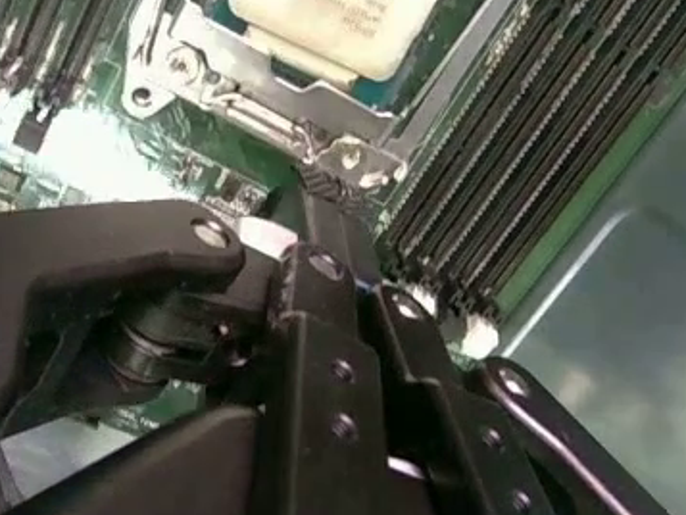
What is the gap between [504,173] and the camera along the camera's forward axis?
20.3cm

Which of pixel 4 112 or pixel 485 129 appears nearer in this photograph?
pixel 4 112

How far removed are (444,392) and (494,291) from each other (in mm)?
117

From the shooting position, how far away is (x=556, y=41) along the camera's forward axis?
0.189m

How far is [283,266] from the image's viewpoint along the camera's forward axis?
0.126 metres

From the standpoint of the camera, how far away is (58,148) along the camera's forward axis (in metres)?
0.185

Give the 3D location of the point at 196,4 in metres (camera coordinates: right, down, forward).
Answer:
(-0.033, -0.057, 0.170)

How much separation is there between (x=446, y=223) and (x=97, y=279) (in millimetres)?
128

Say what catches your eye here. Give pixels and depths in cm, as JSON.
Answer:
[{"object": "cpu cover", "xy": [196, 2], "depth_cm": 17.0}]

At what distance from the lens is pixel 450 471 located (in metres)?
0.091

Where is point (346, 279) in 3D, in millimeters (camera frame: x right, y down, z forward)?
(0, 4, 130)

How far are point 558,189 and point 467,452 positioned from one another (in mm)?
128

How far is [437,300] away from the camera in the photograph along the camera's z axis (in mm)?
203

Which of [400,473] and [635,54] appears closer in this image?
[400,473]

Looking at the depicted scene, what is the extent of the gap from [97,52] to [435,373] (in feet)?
0.378

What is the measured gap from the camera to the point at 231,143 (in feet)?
0.624

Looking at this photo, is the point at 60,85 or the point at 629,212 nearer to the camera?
the point at 60,85

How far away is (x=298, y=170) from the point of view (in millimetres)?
195
